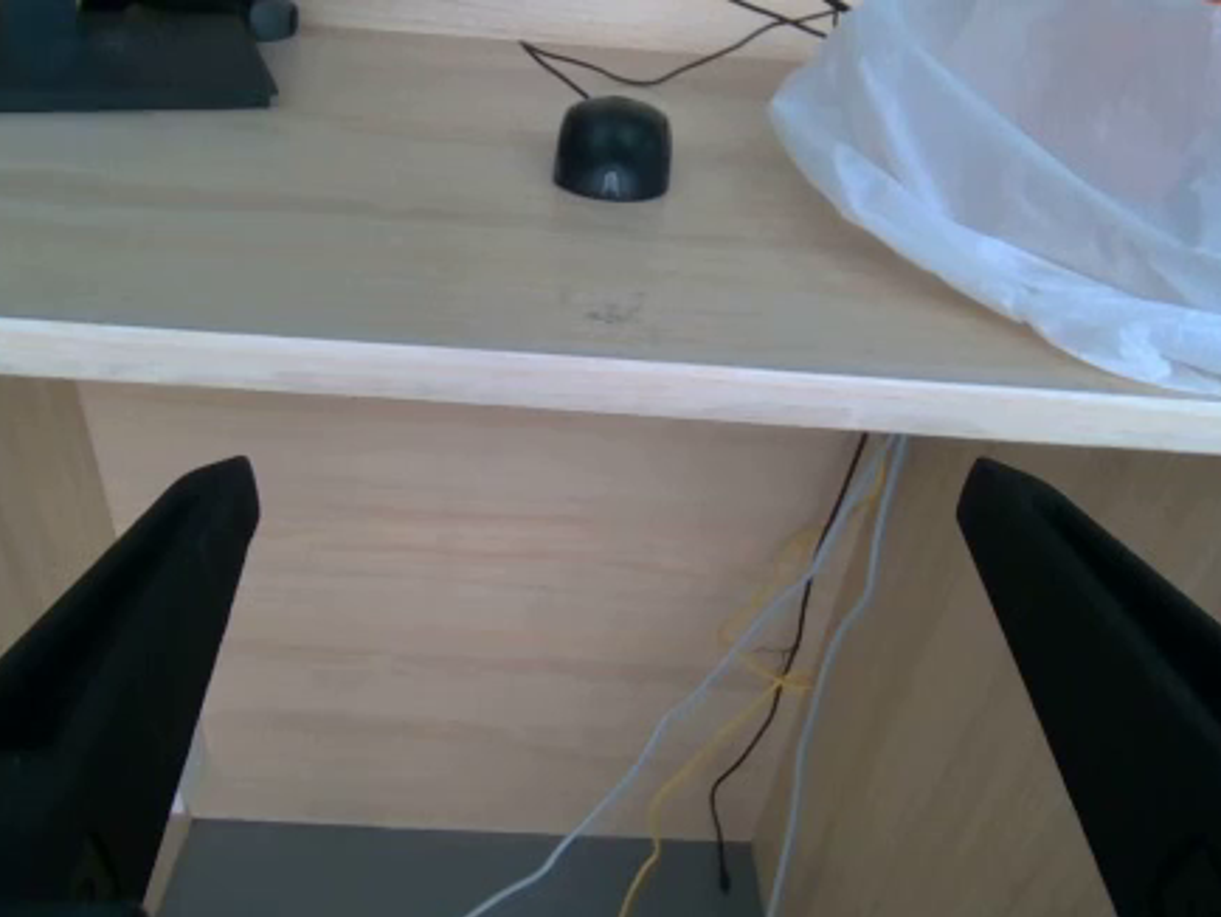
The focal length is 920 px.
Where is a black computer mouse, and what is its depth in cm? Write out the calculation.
Pixel: (614, 150)
Opposite edges: (558, 149), (670, 149)
Size in pixels = 670 - 558 = 112 px
Real size ≈ 4.6 cm
Depth = focal length × real size / size in pixels = 920 × 4.6 / 112 = 37.8 cm
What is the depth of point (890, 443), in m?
0.735
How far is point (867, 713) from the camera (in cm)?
80.0
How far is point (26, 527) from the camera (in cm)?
69.6
